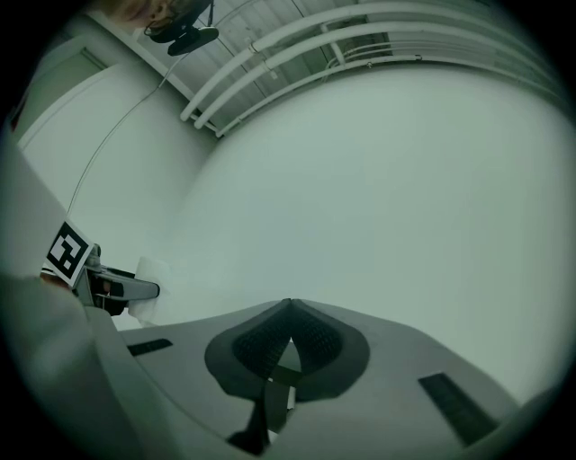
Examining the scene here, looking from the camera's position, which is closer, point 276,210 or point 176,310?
point 276,210

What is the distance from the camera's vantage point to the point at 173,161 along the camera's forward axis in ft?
3.334

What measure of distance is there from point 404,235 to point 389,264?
53mm

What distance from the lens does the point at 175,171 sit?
1.039 meters

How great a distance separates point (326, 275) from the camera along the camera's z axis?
21.7 centimetres

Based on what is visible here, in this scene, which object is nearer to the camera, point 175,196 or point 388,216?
point 388,216

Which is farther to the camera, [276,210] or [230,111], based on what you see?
[230,111]

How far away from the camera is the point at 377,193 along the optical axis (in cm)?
22.4

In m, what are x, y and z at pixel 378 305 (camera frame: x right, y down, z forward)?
(0.128, 0.109, 0.160)

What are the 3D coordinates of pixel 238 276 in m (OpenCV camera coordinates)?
(-0.124, 0.113, 0.315)

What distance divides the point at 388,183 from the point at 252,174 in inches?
17.66

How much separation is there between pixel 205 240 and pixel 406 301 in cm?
59.4

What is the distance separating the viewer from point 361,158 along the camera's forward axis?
0.900 feet

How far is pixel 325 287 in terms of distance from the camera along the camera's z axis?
0.208 m

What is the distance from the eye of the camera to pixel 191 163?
1.198 metres

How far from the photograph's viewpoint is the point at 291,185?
0.350 m

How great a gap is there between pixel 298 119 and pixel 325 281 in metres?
0.701

